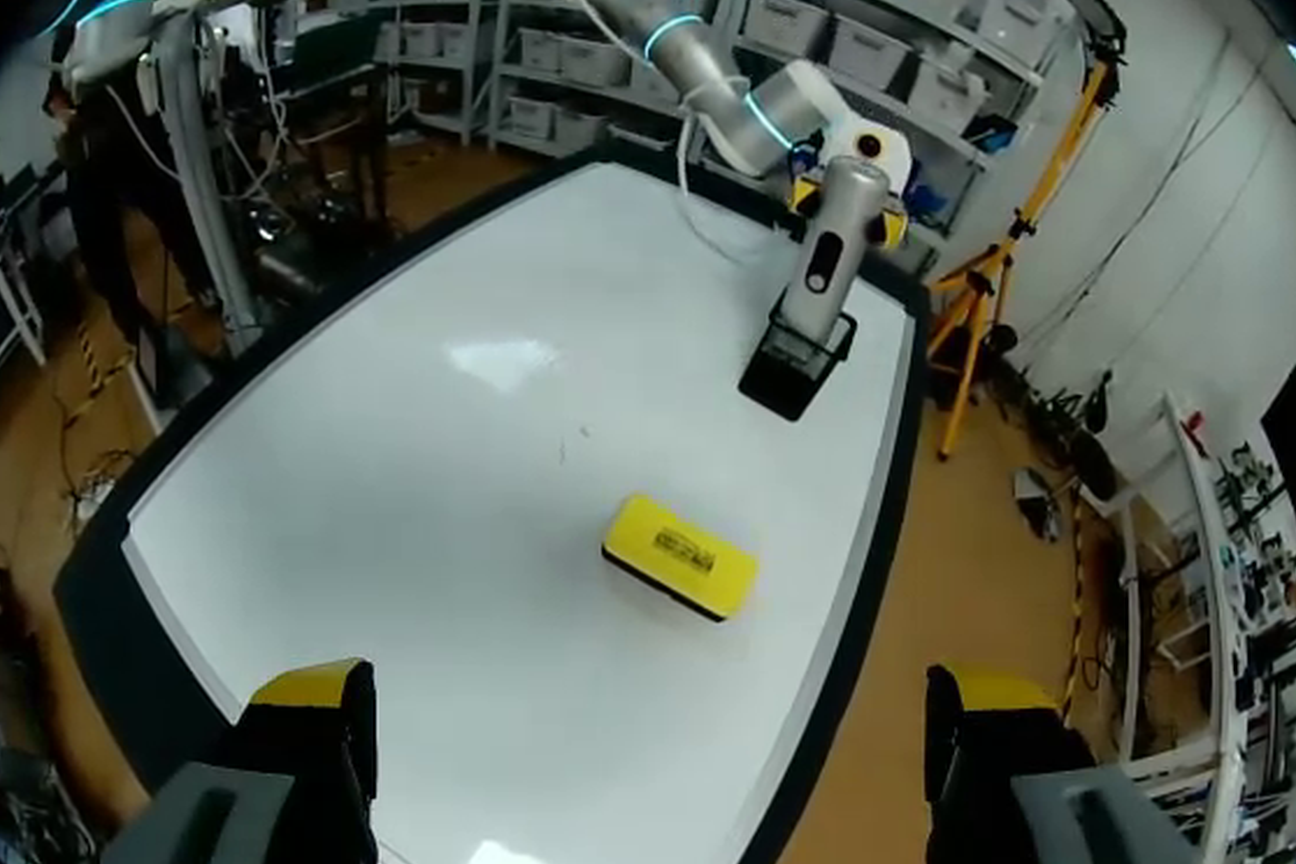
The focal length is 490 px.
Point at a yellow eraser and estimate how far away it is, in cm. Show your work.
Location: (651, 542)
Edges: (615, 522), (747, 596)
Apparent span = √((747 − 615)² + (596 − 522)²) = 151 px
Actual span ≈ 10.9 cm
Distance from the camera = focal length × actual span / apparent span = 490 × 10.9 / 151 = 35.4 cm
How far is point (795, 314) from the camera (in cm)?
38.7
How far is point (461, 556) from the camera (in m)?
0.34
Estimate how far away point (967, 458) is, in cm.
173.0
